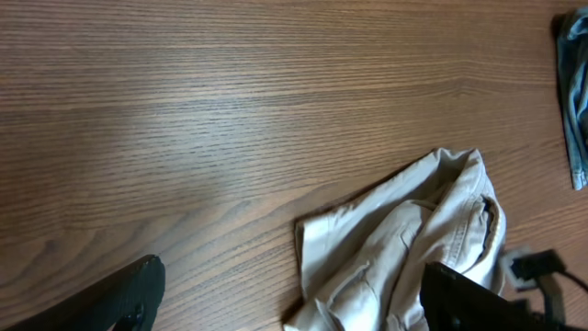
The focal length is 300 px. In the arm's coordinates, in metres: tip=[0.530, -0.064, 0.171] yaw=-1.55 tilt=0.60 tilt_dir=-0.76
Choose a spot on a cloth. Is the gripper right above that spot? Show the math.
Cloth: pixel (427, 219)
Where the gripper would land: (204, 196)
Error right in the image: about 0.244 m
Error up in the image: about -0.036 m
Image right, in the arm's axes = (cos(yaw), sin(yaw)) = (cos(-1.55), sin(-1.55)) = (0.021, -1.000)
Image up, in the arm's axes = (-sin(yaw), cos(yaw)) = (1.000, 0.021)
Move = error right * image right + error up * image up = 0.244 * (0.021, -1.000) + (-0.036) * (1.000, 0.021) = (-0.031, -0.245) m
Target = tip + move = (0.530, -0.064) + (-0.031, -0.245) = (0.499, -0.309) m
Distance to move = sqrt((-0.031)^2 + (-0.245)^2) = 0.247 m
Lined up (within 0.02 m)? 0.247 >= 0.02, so no
